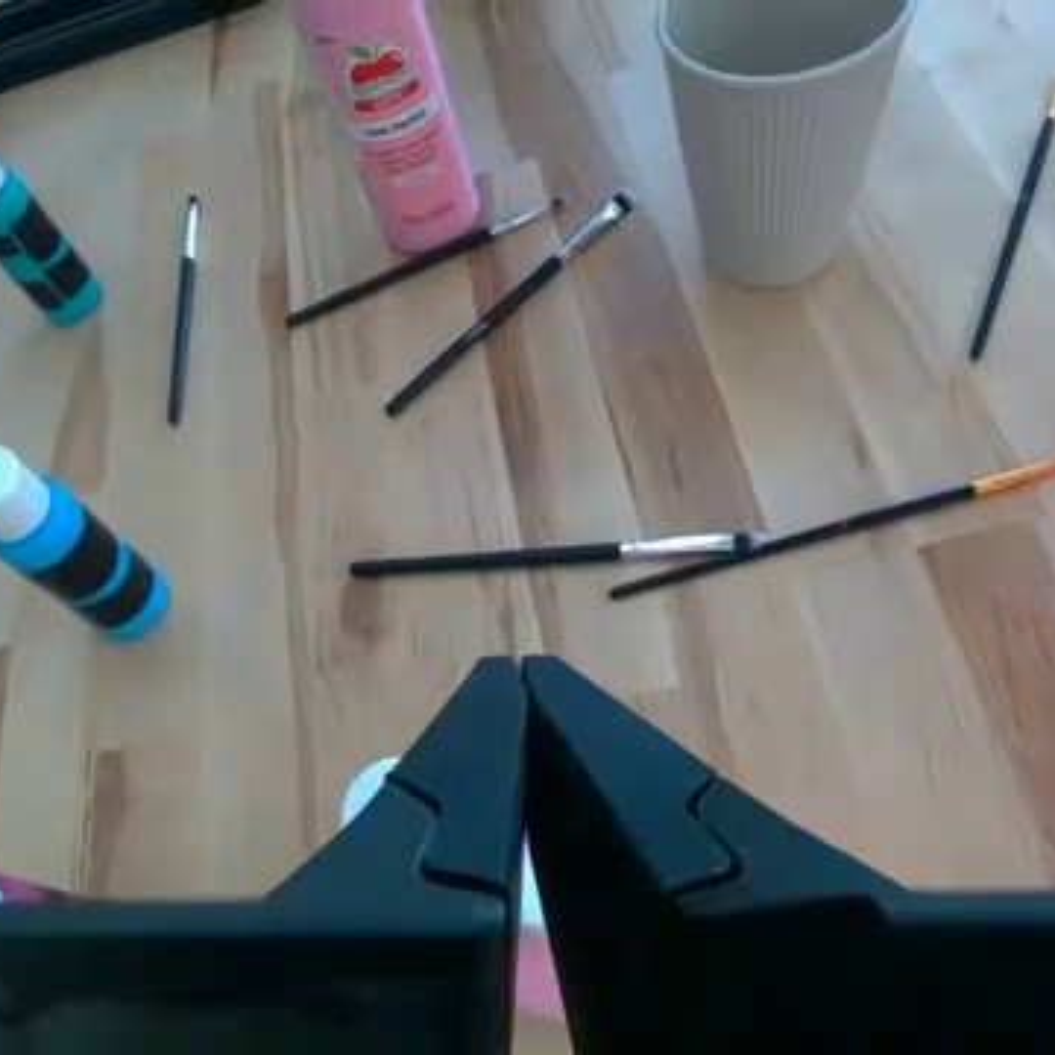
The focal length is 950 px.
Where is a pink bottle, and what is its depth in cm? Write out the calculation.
Location: (388, 121)
Edges: (347, 131), (445, 91)
Size in the image = √((445 − 347)² + (131 − 91)²) = 106 px
Actual size ≈ 4.4 cm
Distance from the camera = focal length × actual size ÷ size in the image = 950 × 4.4 ÷ 106 = 39.4 cm
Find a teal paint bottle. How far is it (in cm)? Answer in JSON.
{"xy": [4, 218], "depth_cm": 43.9}
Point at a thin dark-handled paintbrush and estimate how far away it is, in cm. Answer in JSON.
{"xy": [1047, 470], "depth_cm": 32.7}
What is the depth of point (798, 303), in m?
0.387
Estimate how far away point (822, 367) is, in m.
0.370
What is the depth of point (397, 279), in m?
0.448
